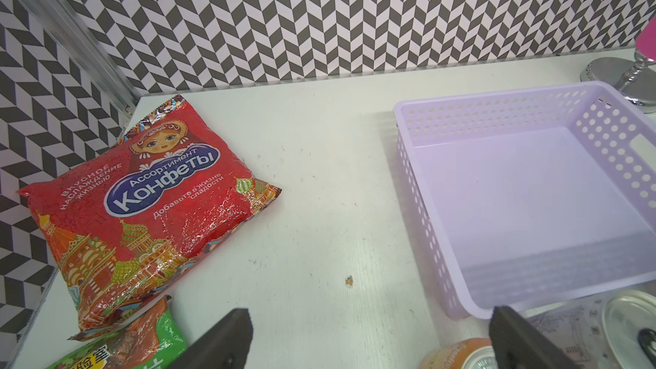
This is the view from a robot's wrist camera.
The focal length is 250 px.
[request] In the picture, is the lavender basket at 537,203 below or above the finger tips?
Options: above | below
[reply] above
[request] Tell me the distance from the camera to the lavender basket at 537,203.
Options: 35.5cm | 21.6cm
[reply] 35.5cm
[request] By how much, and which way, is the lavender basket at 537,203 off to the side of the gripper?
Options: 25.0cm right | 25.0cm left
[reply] 25.0cm right
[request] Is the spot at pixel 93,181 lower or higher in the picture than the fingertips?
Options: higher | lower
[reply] higher
